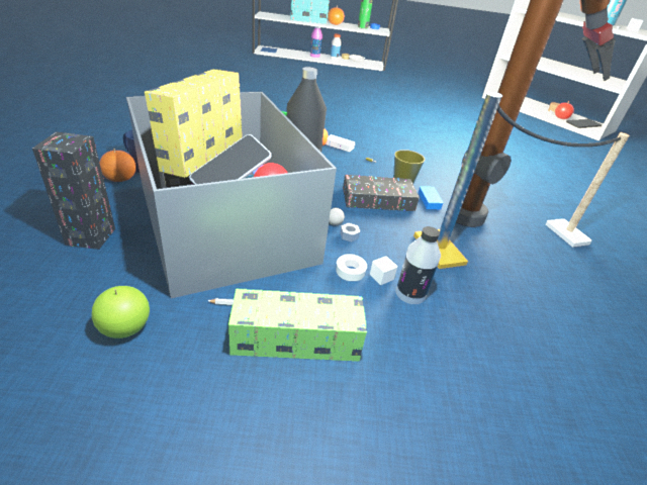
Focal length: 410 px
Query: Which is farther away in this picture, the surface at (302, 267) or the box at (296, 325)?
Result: The surface at (302, 267)
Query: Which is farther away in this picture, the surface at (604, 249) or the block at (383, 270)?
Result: The surface at (604, 249)
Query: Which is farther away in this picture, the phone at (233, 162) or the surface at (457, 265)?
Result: The surface at (457, 265)
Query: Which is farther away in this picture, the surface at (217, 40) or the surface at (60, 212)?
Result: The surface at (217, 40)
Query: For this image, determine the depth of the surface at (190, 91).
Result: Approximately 0.745 meters
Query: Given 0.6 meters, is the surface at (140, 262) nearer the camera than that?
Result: Nope
